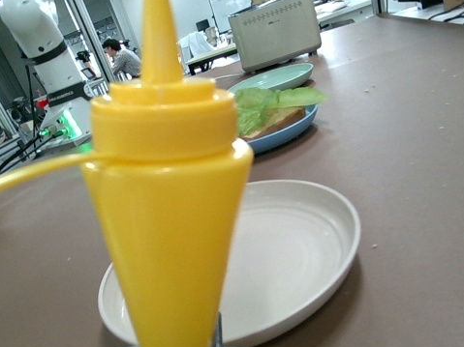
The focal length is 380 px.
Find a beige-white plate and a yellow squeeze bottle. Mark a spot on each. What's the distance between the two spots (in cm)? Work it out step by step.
Beige-white plate: pixel (295, 241), depth ≈ 29.1 cm
Yellow squeeze bottle: pixel (167, 191), depth ≈ 7.6 cm
Difference across the image ≈ 7.9 cm
Depth difference = 29.1 − 7.6 = 21.5 cm
Distance = √(difference across the image² + depth difference²) = √(7.9² + 21.5²) = 22.9 cm
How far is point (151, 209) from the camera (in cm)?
7.7
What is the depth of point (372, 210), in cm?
30.5
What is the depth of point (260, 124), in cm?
55.1
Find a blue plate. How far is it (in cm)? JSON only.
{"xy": [278, 138], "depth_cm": 49.0}
